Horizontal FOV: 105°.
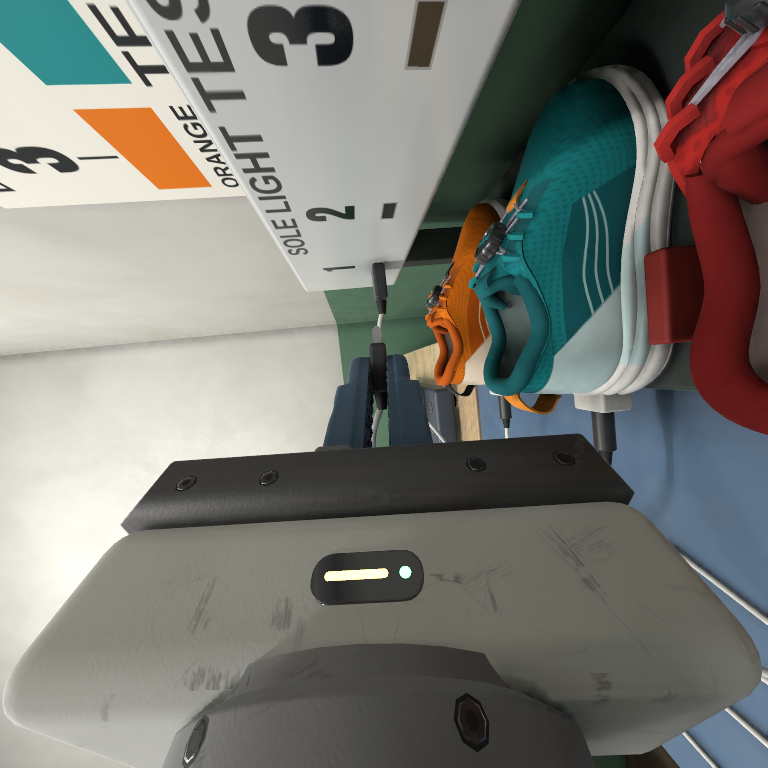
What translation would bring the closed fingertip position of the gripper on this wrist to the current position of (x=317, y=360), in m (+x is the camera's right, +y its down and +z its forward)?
(-0.263, -0.087, 0.997)

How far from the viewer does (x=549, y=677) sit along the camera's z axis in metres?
0.039

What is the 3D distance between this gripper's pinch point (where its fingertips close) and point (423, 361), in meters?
0.691

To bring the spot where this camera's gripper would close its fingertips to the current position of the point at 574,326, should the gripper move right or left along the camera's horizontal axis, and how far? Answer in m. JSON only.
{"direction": "right", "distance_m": 0.101}

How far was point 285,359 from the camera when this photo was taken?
114.8 centimetres

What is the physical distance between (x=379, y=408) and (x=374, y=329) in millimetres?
43

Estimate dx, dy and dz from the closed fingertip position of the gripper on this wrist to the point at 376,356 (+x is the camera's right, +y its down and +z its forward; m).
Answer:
(-0.002, -0.007, -0.012)

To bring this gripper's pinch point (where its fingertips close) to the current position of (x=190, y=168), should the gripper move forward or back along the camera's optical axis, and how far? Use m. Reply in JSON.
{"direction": "forward", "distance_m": 0.090}

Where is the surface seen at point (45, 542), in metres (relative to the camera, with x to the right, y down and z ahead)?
(-1.270, 0.595, 1.092)

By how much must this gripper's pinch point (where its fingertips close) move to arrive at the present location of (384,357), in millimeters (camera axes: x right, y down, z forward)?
(3, -7, -12)

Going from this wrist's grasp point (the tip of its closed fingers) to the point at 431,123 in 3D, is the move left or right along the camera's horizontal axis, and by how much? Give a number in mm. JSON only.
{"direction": "right", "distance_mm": 18}

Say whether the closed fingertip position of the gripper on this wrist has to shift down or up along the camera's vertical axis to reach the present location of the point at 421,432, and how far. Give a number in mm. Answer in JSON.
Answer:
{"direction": "down", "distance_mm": 24}

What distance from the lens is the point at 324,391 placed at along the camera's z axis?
3.832 ft

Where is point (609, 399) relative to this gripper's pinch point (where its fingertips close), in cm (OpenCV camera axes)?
(13.6, 1.6, 0.9)

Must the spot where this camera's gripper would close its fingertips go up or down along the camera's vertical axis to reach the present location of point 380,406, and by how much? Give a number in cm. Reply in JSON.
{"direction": "down", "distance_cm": 1.9}

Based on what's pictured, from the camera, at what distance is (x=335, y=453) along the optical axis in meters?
0.077

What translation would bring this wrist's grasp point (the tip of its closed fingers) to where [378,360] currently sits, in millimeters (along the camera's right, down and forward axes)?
(-1, -5, -12)

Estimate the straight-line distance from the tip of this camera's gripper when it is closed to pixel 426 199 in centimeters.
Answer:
8.7
